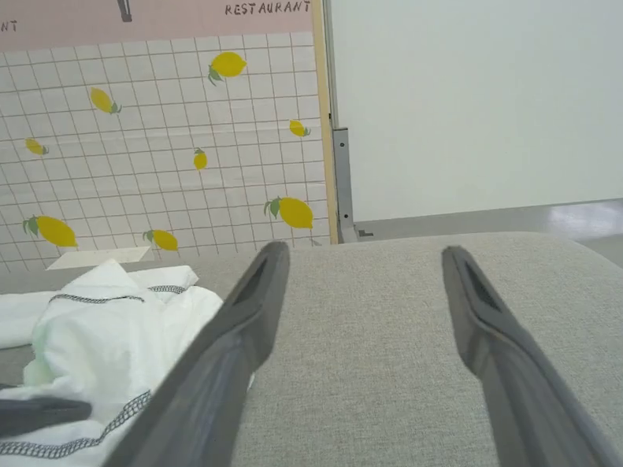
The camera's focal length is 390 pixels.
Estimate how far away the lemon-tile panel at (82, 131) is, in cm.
92.2
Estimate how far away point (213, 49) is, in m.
0.823
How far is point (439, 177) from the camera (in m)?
1.183
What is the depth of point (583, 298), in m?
0.362
